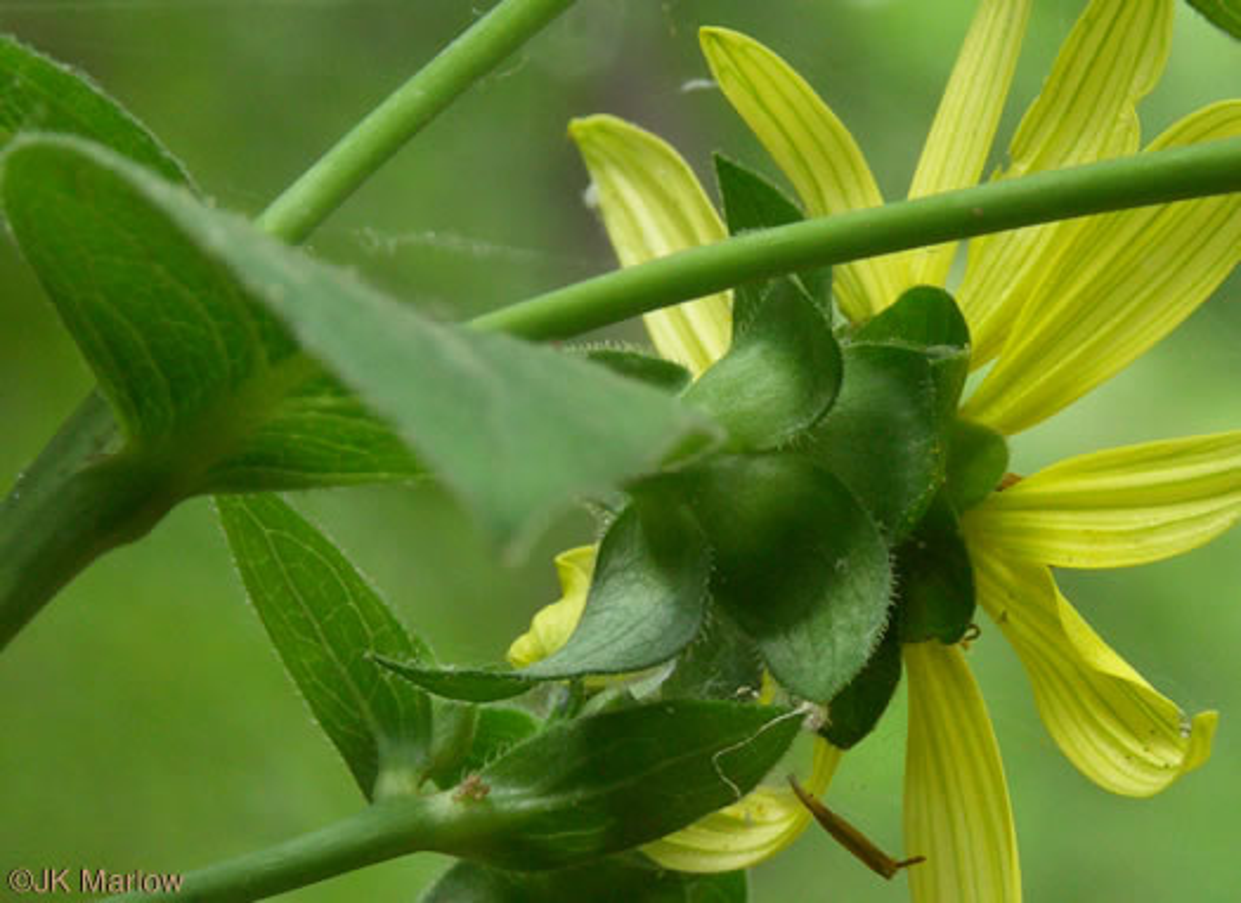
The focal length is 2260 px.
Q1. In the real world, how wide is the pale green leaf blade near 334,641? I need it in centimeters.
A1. 0.9

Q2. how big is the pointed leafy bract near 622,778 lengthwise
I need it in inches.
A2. 1.0

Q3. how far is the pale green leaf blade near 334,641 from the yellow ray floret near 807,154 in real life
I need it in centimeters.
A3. 5.5

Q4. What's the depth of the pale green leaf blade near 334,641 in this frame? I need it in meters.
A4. 0.173

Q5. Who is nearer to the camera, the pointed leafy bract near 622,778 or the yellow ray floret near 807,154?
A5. pointed leafy bract

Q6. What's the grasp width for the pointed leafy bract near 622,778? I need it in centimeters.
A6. 0.9

